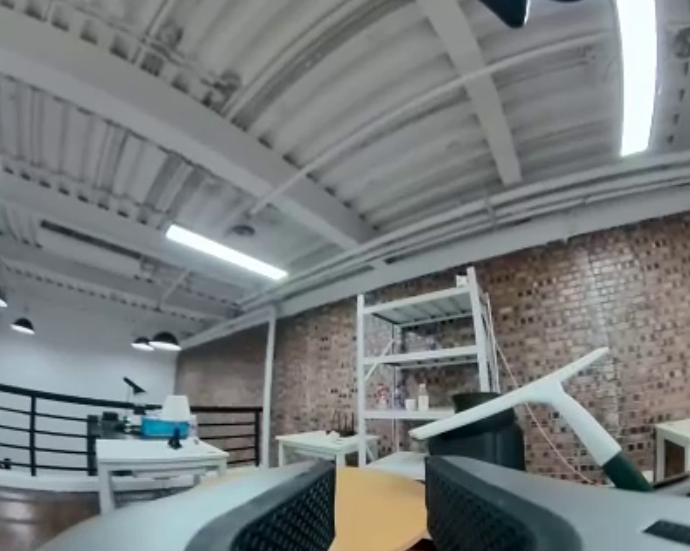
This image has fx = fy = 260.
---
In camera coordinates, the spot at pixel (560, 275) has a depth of 1.84 m.
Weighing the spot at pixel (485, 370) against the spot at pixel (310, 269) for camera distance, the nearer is the spot at pixel (485, 370).
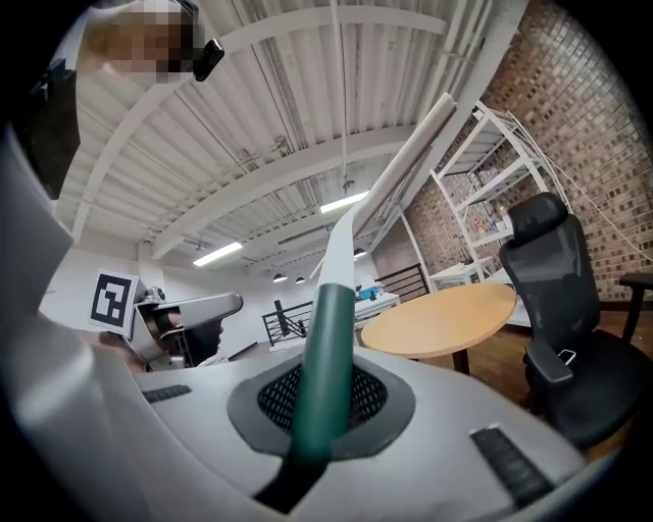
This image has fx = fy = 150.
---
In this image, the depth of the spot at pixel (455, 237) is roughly 2.27 m.
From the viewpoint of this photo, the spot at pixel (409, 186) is 3.07 m away.
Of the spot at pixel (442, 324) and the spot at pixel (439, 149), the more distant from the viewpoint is the spot at pixel (439, 149).
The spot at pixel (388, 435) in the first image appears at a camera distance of 2.30 m.
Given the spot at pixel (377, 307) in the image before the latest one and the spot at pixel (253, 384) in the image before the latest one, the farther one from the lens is the spot at pixel (253, 384) in the image before the latest one.
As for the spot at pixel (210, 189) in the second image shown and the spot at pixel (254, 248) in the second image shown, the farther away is the spot at pixel (254, 248) in the second image shown.
